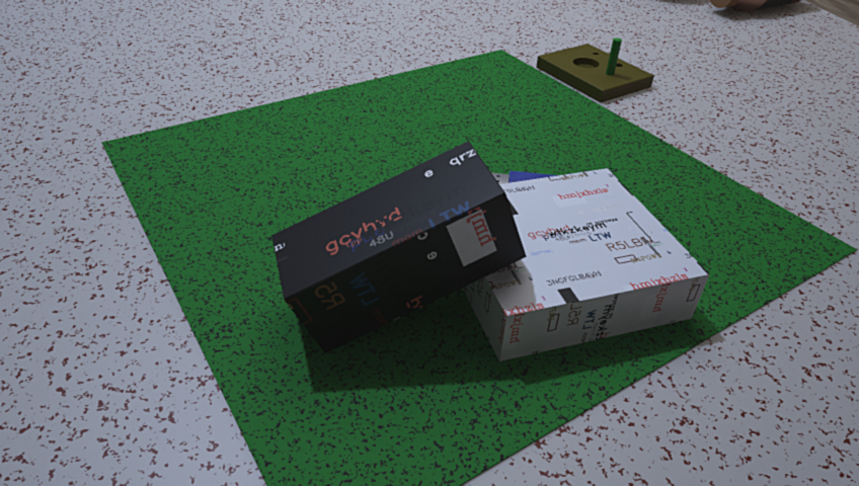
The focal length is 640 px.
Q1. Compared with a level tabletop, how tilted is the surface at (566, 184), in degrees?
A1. 0°

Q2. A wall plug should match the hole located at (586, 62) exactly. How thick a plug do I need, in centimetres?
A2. 2.1 centimeters

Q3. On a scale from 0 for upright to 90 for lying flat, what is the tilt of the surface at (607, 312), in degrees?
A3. 0°

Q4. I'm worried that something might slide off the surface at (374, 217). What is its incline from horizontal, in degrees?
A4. 21°

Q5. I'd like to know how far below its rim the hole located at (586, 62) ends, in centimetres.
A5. 0.5 centimeters

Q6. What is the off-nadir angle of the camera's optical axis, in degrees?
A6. 51°

